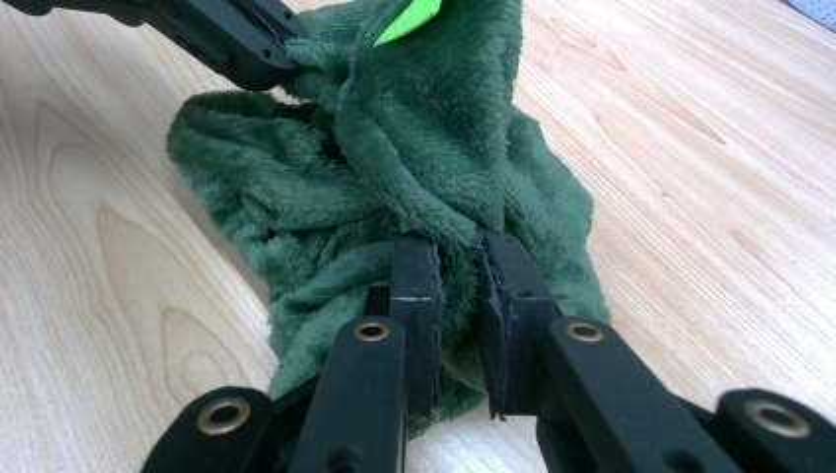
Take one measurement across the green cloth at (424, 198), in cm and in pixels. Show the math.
Physical size ≈ 11.0 cm
Edge pixels: (247, 262), (549, 153)
Size in the image = √((549 - 247)² + (262 - 153)²) = 321 px
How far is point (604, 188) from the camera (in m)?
0.212
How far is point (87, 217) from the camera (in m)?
0.172
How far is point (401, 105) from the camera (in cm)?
10.4
